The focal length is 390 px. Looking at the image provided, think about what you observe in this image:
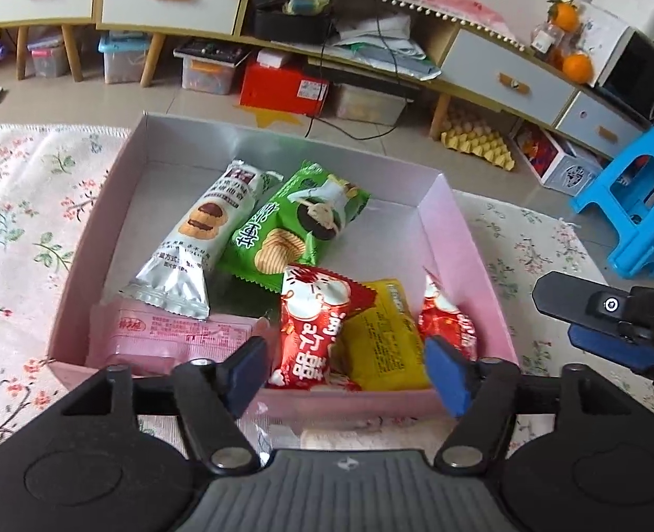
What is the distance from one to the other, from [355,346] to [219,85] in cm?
94.8

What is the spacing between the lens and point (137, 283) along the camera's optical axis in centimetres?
18.7

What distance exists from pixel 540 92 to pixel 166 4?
106.1 cm

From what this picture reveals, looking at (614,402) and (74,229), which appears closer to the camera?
(614,402)

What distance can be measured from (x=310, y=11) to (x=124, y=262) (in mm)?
797

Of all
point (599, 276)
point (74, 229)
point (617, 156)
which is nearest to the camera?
point (74, 229)

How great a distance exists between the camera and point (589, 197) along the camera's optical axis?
44.44 inches

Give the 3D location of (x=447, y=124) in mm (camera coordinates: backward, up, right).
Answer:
(-1144, 450, 382)

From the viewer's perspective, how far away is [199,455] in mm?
63

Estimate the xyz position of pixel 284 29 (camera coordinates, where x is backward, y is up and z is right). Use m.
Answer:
(-0.800, 0.558, -0.108)

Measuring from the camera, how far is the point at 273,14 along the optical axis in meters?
0.768

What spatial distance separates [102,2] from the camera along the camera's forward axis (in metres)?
0.670

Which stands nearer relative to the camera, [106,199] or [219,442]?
[219,442]

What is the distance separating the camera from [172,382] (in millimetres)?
89

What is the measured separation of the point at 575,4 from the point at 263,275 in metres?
1.322

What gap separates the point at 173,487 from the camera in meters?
0.051

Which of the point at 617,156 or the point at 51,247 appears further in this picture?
the point at 617,156

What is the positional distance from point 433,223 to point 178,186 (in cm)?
20.5

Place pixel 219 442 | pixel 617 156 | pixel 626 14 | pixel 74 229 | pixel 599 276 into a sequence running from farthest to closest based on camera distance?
pixel 617 156
pixel 626 14
pixel 599 276
pixel 74 229
pixel 219 442

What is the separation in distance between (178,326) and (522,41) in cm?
120.9

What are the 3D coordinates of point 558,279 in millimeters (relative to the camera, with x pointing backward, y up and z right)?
(-127, -6, 86)

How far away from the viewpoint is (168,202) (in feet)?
0.848

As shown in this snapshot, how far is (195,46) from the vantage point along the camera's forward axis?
84.1 cm
